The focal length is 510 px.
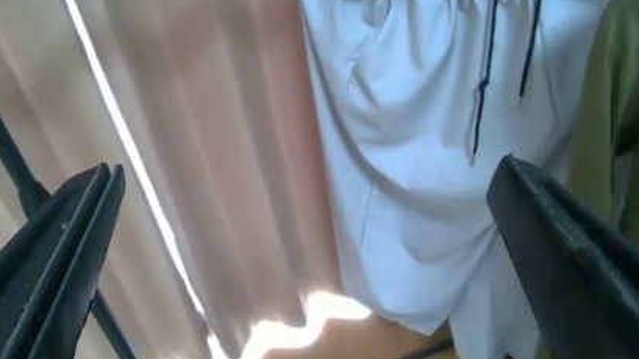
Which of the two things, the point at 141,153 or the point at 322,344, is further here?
the point at 322,344

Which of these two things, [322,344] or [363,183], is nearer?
[363,183]

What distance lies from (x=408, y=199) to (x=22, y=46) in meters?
0.58

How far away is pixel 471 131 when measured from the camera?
2.145 feet

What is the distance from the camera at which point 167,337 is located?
1043 millimetres

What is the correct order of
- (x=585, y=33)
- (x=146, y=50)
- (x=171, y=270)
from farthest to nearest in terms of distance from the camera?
(x=171, y=270)
(x=146, y=50)
(x=585, y=33)

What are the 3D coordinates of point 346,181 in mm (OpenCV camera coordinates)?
(38, 2, 796)

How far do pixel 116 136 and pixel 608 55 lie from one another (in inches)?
25.02

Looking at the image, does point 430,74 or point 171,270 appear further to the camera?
point 171,270

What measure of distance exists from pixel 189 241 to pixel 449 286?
0.47 metres

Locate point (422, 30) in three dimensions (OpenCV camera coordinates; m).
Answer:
(0.115, -0.171, 0.598)

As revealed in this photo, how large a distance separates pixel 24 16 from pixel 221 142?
1.134ft

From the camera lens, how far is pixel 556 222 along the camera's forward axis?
0.12 meters

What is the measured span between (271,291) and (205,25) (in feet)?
1.93

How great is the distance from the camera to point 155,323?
101.7 centimetres

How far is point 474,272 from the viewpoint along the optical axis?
864 mm

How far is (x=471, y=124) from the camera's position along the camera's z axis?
647 mm

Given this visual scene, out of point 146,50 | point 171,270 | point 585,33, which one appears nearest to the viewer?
point 585,33

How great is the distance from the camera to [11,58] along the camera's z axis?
66.7cm

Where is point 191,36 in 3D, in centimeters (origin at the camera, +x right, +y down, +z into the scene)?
(-19.1, -21.3, 74.1)

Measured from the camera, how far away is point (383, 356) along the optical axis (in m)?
1.15

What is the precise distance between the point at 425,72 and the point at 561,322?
1.705ft

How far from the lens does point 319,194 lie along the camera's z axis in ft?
3.31
